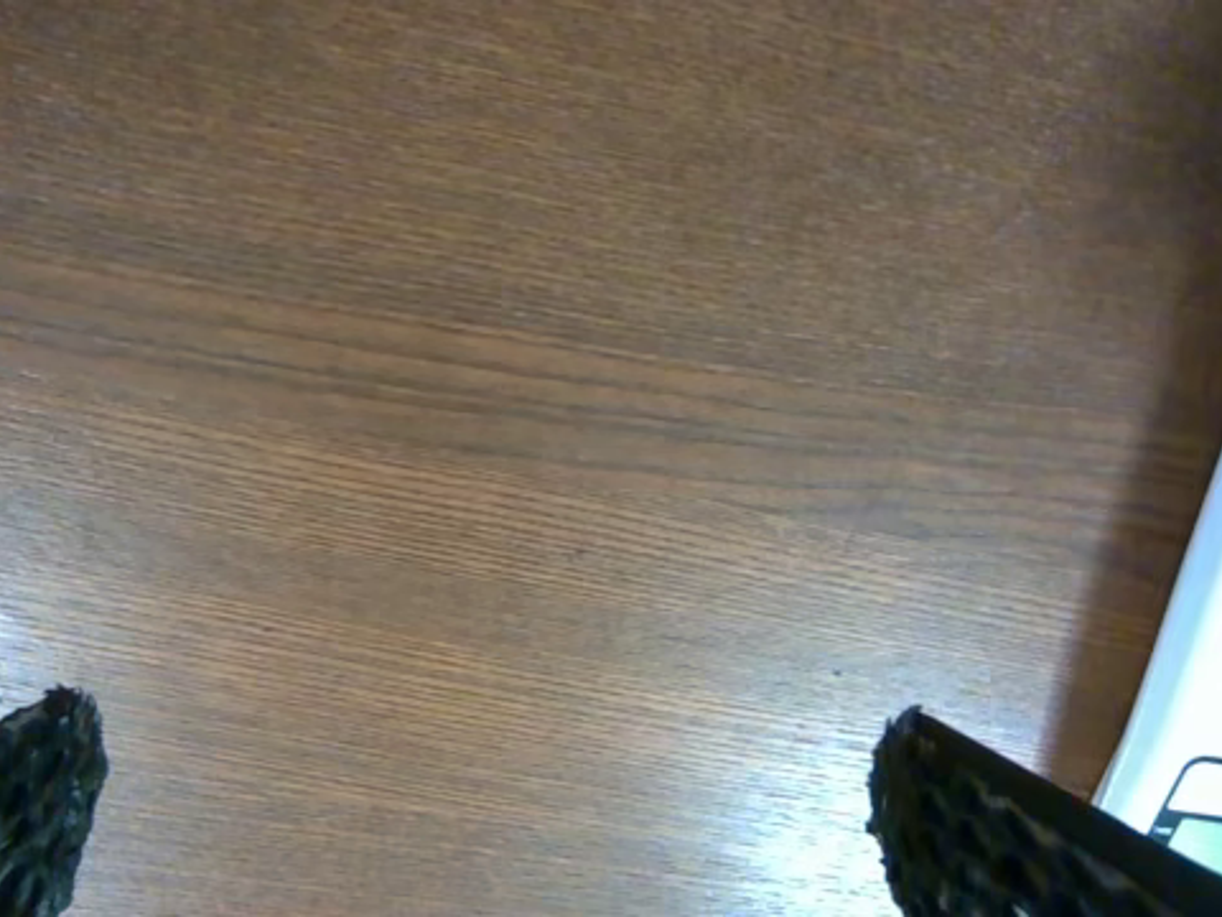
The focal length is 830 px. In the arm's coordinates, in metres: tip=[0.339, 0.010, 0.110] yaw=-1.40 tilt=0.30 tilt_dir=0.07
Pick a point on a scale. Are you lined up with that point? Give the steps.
Scale: pixel (1210, 773)
Going straight down, the gripper lands at: (485, 520)
Offset right in the image ≈ 0.188 m
Offset up in the image ≈ -0.062 m
Image right, in the arm's axes = (cos(yaw), sin(yaw)) = (cos(-1.40), sin(-1.40)) = (0.170, -0.985)
Image up, in the arm's axes = (-sin(yaw), cos(yaw)) = (0.985, 0.170)
Move = offset right · image right + offset up · image up = 0.188 · (0.170, -0.985) + (-0.062) · (0.985, 0.170) = (-0.029, -0.196) m
Target = tip + move = (0.339, 0.010) + (-0.029, -0.196) = (0.310, -0.186) m
Distance to move = √((-0.029)² + (-0.196)²) = 0.198 m
Lined up (within 0.02 m)? 0.198 ≥ 0.02, so no
